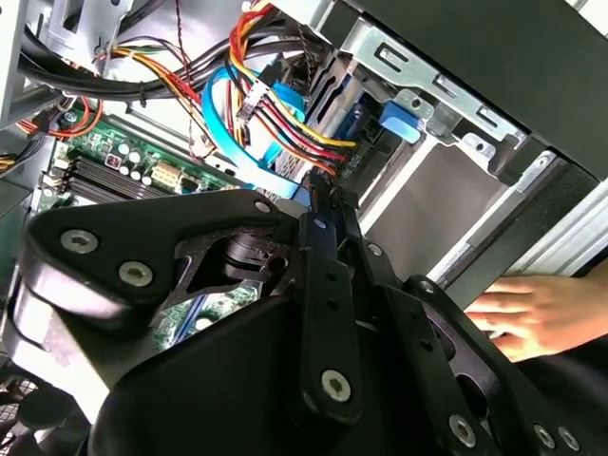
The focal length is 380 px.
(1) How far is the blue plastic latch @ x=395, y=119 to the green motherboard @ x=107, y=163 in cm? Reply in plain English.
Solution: The estimated distance from the green motherboard @ x=107, y=163 to the blue plastic latch @ x=395, y=119 is 24.6 cm.
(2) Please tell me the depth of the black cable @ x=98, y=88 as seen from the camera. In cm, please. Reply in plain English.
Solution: The photo places the black cable @ x=98, y=88 at a depth of 22.0 cm.
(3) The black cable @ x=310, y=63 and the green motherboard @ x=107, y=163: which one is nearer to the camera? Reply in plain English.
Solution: Between the green motherboard @ x=107, y=163 and the black cable @ x=310, y=63, the nearer to the camera turns out to be the black cable.
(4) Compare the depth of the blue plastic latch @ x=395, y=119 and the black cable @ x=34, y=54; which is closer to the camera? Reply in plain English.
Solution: Looking at the blue plastic latch @ x=395, y=119 and the black cable @ x=34, y=54, what sits nearer the lens is the blue plastic latch.
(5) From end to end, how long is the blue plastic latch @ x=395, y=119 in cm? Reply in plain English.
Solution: The physical length of the blue plastic latch @ x=395, y=119 comes to roughly 1.8 cm.
